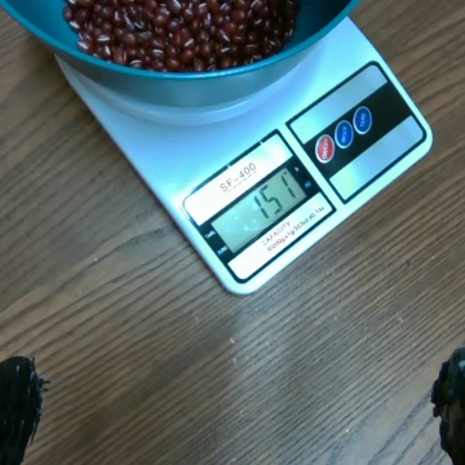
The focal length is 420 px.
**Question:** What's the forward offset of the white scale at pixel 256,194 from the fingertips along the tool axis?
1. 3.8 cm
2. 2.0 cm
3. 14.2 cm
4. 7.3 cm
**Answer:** 3

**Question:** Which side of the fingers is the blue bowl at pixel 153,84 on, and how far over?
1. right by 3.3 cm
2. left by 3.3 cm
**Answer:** 2

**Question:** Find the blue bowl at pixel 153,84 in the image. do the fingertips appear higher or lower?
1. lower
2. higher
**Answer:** 1

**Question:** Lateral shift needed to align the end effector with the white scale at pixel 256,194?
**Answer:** right by 0.6 cm

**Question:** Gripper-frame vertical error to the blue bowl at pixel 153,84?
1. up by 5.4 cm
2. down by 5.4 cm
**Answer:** 1

